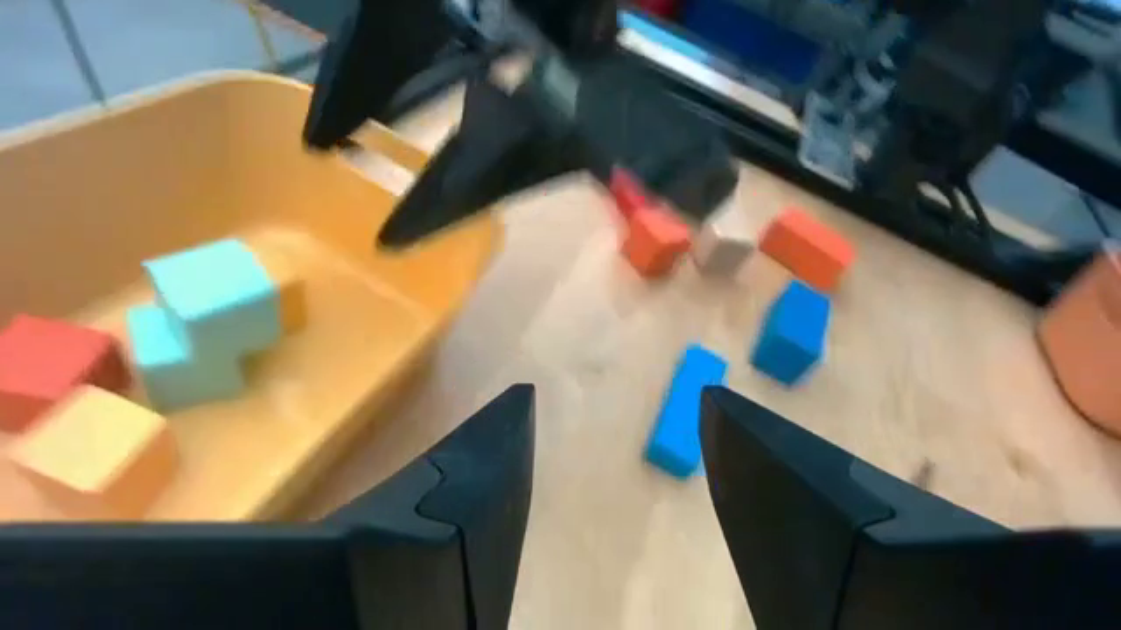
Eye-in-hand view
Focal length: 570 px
Q: The orange brick @ [803, 244], length end to end, in mm? Answer in a sentence.
A: My estimate is 61 millimeters.
Q: Can the hand, opened 20 millimeters, get around the orange brick @ [803, 244]? Write 1 for yes and 0 for no.
A: 0
Q: I want the one farther from the camera, the teal cube @ [216, 289] or the orange brick @ [803, 244]. Answer in a sentence.
A: The orange brick, it's more distant.
Q: What distance is the orange tray from the camera at, in mm? Tell me briefly.
A: 235 millimeters or so.
Q: depth of the light blue cube @ [789, 350]
[mm] Tell me briefly.
A: 324 millimeters from the camera.
